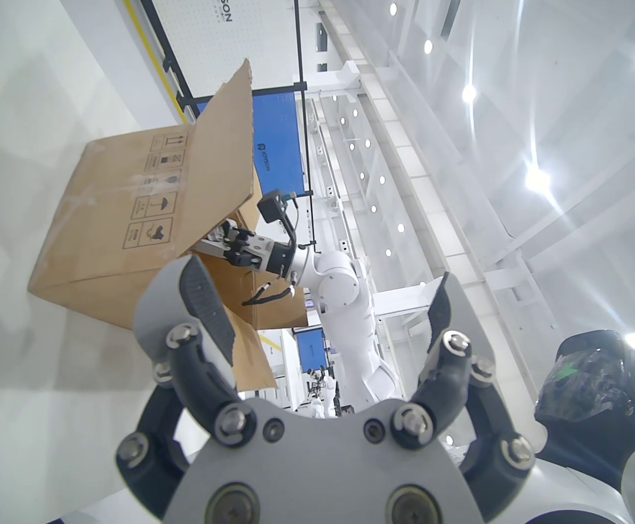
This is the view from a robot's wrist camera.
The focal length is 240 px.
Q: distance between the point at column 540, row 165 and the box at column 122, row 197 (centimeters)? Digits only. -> 506
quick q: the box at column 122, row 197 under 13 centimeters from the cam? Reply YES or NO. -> NO
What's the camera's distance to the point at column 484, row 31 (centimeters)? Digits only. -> 360
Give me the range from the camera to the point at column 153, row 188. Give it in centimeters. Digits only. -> 28
